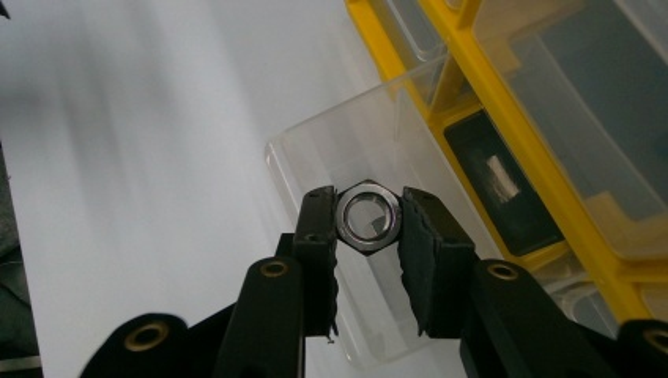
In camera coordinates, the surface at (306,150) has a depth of 0.19 metres.
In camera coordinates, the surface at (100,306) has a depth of 0.27 metres.
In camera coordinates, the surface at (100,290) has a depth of 0.27 metres.
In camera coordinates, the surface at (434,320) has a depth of 0.08 metres.
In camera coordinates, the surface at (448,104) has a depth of 0.23 metres.
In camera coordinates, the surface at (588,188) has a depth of 0.13 metres.
